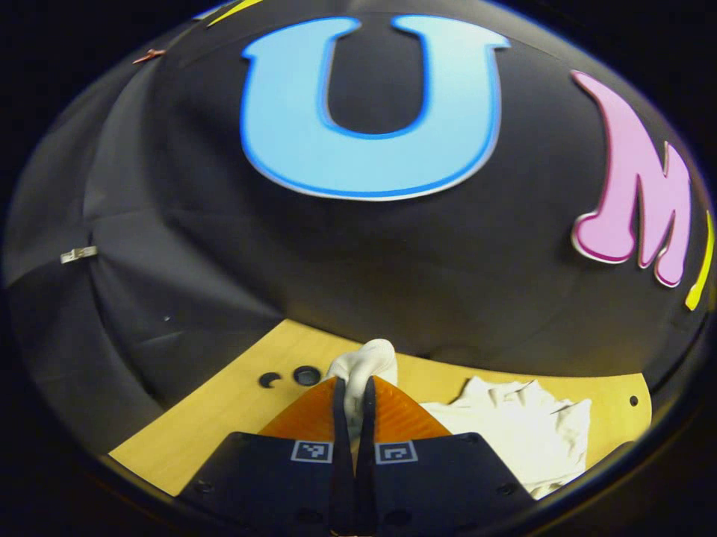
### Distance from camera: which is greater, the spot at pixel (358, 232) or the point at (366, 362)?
The spot at pixel (358, 232).

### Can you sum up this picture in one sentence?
A gripper with orange fingers is working over a light wooden table with white fabric on it, in front of a black backdrop decorated with large colourful letters.

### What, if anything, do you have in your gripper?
I have a piece of white fabric pinched between my fingers.

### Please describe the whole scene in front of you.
Below me is a light wooden tabletop with a dark round hole and some crumpled white fabric on it. Behind it hangs a black covering with a big blue letter U, a pink letter M and parts of yellow shapes near the edges. My gripper, with orange fingers and square black-and-white markers, reaches in from the bottom.

